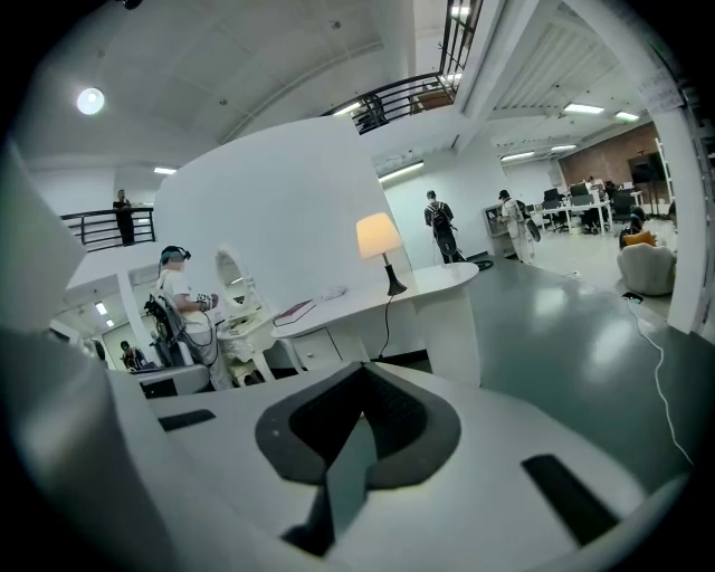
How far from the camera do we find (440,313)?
28.02 inches

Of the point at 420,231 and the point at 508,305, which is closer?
the point at 508,305

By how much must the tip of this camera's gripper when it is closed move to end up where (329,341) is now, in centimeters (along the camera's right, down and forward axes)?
(-16.5, 26.7, 76.4)

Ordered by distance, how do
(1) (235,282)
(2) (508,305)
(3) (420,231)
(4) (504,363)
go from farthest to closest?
1. (3) (420,231)
2. (1) (235,282)
3. (2) (508,305)
4. (4) (504,363)

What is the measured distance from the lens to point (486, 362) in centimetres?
97.1

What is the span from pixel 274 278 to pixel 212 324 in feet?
2.31

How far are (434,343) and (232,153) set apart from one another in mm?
2405

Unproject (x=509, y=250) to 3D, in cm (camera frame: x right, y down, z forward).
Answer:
(342.4, -71.7, 310.3)

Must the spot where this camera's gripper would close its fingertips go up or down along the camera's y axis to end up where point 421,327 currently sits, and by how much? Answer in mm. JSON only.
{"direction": "down", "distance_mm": 184}

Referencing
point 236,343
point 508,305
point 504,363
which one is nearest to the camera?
point 504,363

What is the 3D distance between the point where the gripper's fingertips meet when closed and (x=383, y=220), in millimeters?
668

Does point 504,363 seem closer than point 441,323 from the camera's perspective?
No

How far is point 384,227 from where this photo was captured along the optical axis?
686mm

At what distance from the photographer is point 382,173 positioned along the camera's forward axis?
335.6 cm

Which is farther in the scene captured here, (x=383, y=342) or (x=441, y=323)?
(x=383, y=342)

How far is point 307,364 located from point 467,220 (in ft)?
13.42

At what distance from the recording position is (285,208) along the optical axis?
4.130 feet

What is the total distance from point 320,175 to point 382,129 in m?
2.24

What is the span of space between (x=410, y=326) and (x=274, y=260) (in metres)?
1.29

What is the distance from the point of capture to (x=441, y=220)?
9.118 feet

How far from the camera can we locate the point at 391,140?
2312 millimetres

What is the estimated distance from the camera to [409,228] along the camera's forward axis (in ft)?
11.93

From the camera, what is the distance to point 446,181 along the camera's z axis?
3.23 m

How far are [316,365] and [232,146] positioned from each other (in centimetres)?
221.2

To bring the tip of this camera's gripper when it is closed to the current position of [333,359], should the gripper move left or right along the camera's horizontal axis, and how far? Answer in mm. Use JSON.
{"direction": "left", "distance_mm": 146}

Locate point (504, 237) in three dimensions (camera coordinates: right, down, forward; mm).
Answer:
(3252, -1013, 3084)

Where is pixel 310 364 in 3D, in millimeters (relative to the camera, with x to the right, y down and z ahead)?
(-292, 475, 887)
